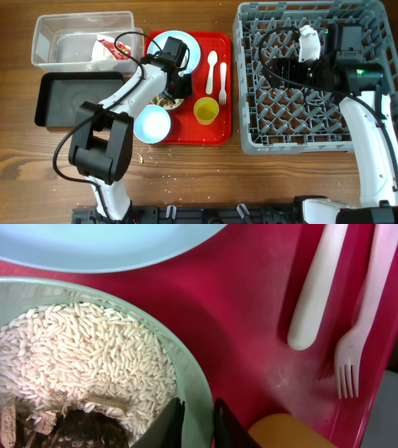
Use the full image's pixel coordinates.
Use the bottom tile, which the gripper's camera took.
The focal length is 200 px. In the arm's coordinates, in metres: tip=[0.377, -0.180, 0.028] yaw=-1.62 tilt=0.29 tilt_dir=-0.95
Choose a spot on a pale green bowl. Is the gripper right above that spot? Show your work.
Pale green bowl: at (190, 383)
Spot straight below the gripper: (197, 408)
Error right in the picture ≈ -0.001 m
Error up in the picture ≈ 0.010 m
Picture right, in the arm's axes = (cos(yaw), sin(yaw)) = (cos(-1.62), sin(-1.62)) = (-0.049, -0.999)
Picture up, in the arm's axes = (-sin(yaw), cos(yaw)) = (0.999, -0.049)
Move = error right × picture right + error up × picture up = -0.001 × (-0.049, -0.999) + 0.010 × (0.999, -0.049) = (0.010, 0.001) m
Goal = tip + move = (0.377, -0.180) + (0.010, 0.001) = (0.387, -0.179) m
Distance to move = √(0.010² + 0.001²) = 0.010 m
Lined up (within 0.02 m)? 0.010 < 0.02, so yes
